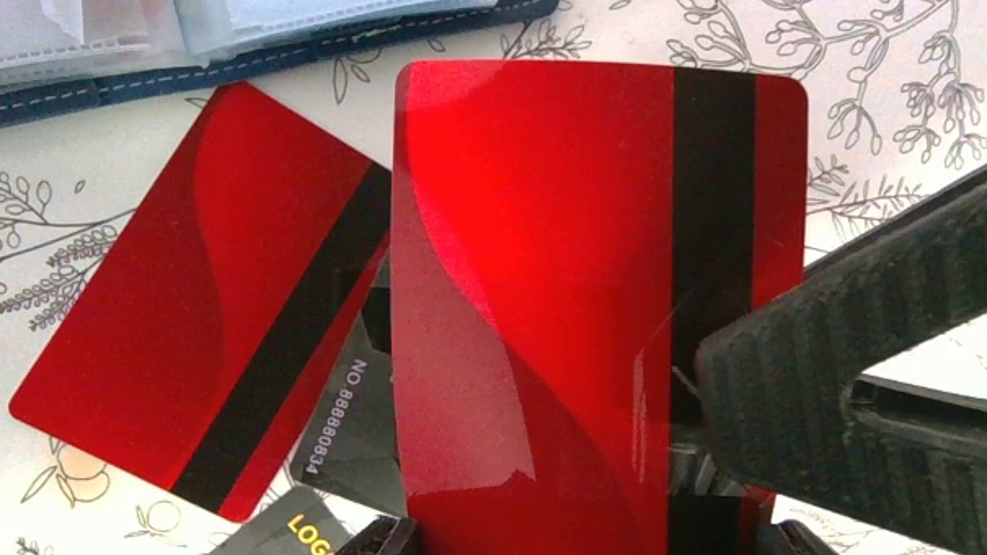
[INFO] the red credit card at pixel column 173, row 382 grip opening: 0.05 m
